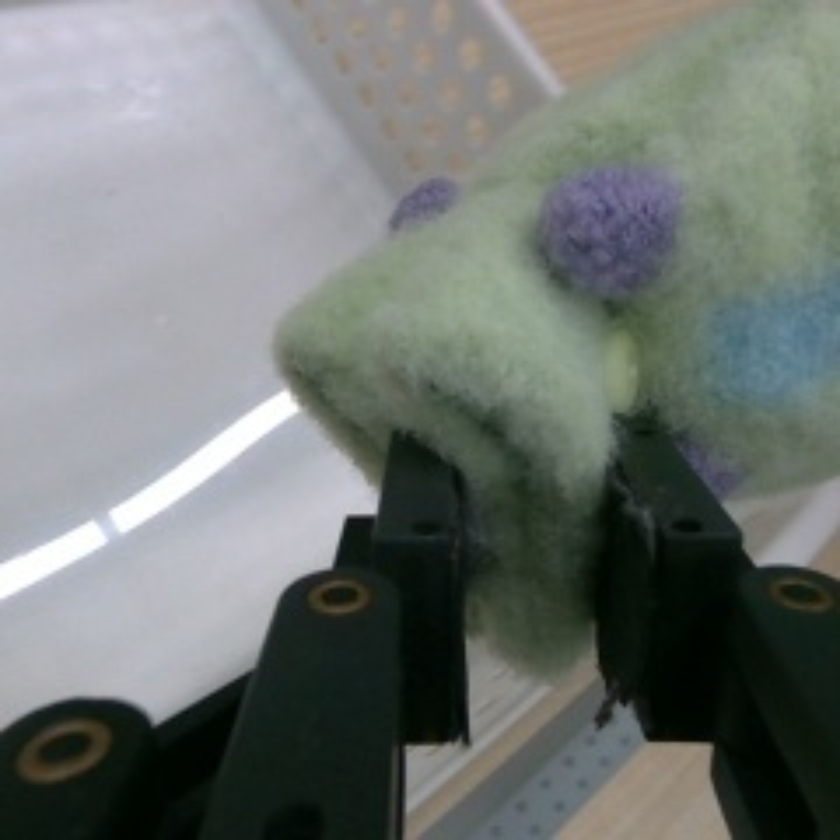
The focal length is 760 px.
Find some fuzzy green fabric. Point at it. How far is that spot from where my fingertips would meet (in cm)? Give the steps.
Where the fingertips would meet: pixel (526, 471), depth ≈ 11.4 cm
Fuzzy green fabric: pixel (810, 316), depth ≈ 9.0 cm
Ahead = object depth - fingertip depth = 9.0 - 11.4 = -2.4 cm
Right of the fingertips ≈ 3.2 cm
Down from the fingertips ≈ -2.0 cm
Distance = √(ahead² + right² + down²) = √((-2.4)² + 3.2² + (-2.0)²) = 4.5 cm
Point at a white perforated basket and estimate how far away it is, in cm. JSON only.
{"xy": [47, 187], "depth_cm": 22.8}
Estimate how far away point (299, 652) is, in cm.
6.2
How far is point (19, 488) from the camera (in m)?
0.193
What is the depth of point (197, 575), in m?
0.201
